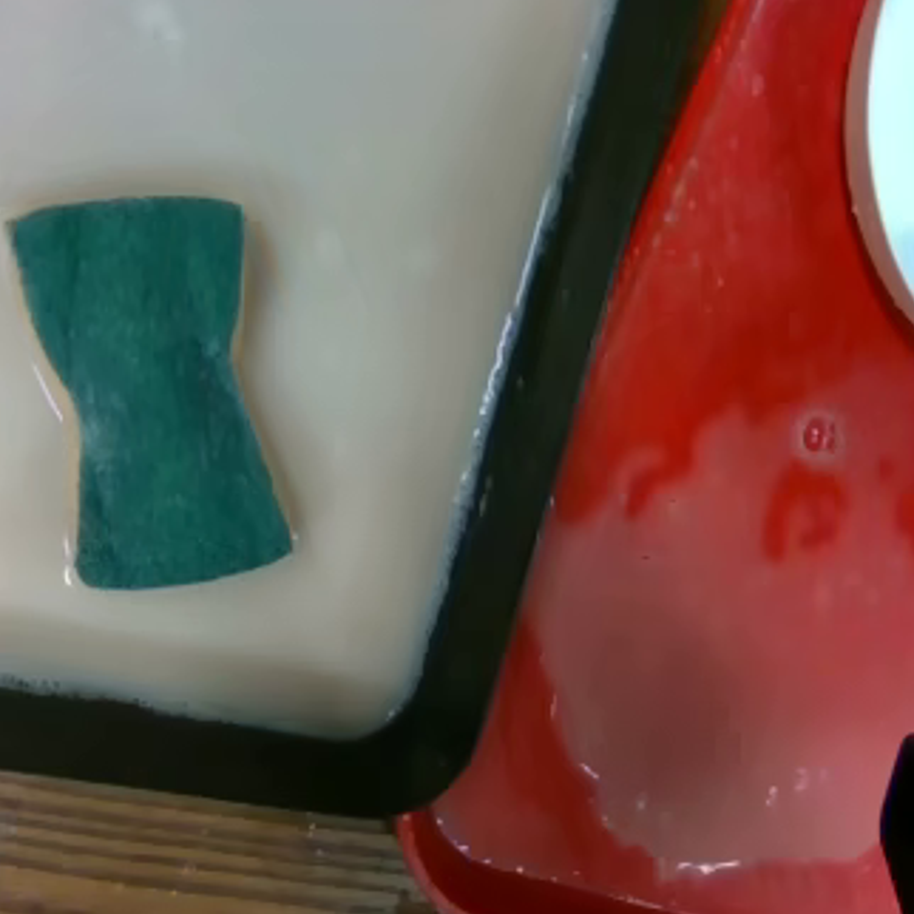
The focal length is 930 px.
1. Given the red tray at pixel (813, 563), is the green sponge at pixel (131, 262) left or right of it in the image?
Left.
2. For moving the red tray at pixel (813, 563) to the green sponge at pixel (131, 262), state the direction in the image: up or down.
Up.
